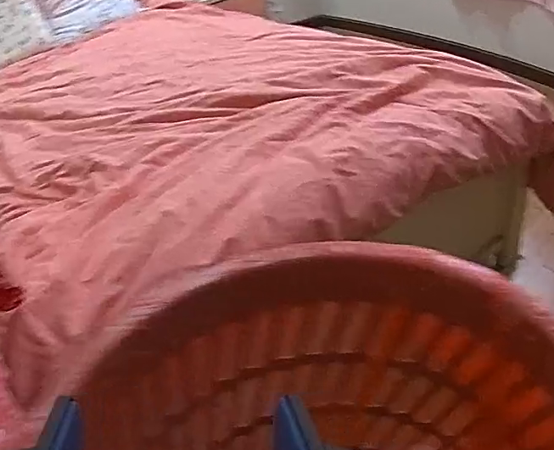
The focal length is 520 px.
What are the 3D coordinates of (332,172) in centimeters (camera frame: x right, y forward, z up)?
(8.2, 76.2, 7.7)

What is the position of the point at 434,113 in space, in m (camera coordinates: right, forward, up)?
(0.288, 0.901, 0.203)

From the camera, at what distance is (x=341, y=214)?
0.734 m

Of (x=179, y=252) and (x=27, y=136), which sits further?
(x=27, y=136)

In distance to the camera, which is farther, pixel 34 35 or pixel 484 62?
pixel 484 62

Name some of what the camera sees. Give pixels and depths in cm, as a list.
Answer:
- pink duvet (182, 136): 99.0 cm

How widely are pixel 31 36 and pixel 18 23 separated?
0.275 ft

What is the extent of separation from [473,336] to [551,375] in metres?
0.050

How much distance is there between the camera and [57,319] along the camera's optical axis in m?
0.595

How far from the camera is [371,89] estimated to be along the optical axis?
99.9 cm

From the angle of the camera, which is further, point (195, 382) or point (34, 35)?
point (34, 35)

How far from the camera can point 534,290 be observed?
45.79 inches

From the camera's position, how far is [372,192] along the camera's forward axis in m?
0.760

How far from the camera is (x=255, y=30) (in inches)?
60.94

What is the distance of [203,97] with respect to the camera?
1139 mm

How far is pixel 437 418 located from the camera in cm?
29.6

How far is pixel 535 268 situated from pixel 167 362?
120.0 centimetres

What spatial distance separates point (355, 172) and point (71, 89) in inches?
40.54
